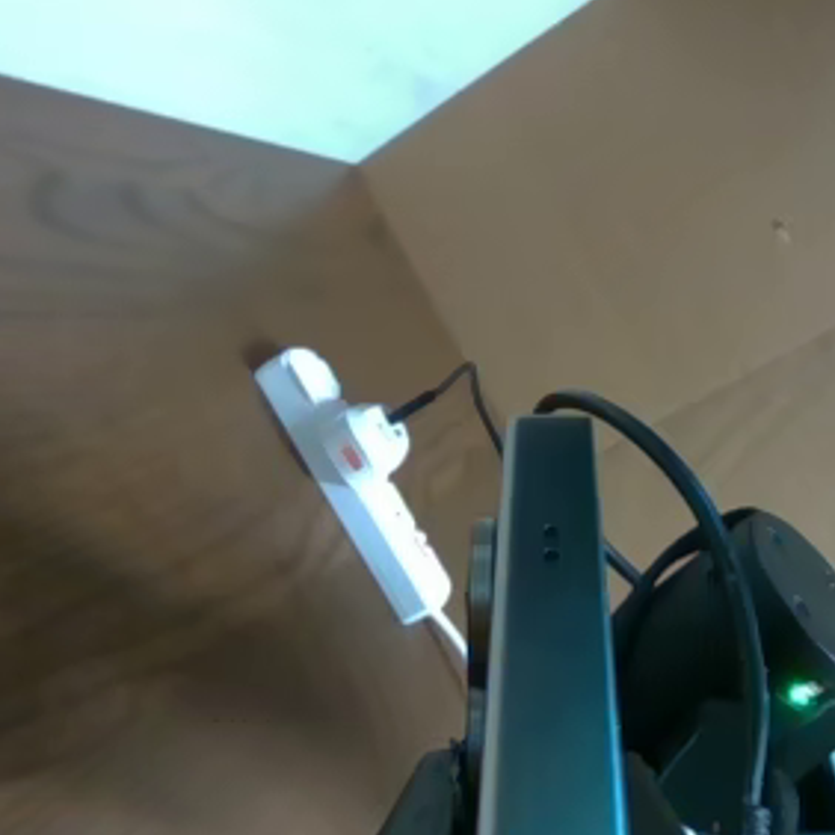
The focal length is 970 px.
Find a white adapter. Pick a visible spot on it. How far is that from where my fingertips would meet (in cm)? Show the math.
Where the fingertips would meet: pixel (553, 804), depth ~ 9.5 cm
White adapter: pixel (350, 445), depth ~ 66.1 cm
Ahead = object depth - fingertip depth = 66.1 - 9.5 = 56.6 cm
Right of the fingertips ~ -14.5 cm
Down from the fingertips ~ -4.6 cm
Total distance = sqrt(ahead**2 + right**2 + down**2) = sqrt(56.6**2 + (-14.5)**2 + (-4.6)**2) = 58.6 cm
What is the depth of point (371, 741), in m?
0.58
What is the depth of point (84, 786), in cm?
38.7
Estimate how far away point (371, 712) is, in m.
0.60
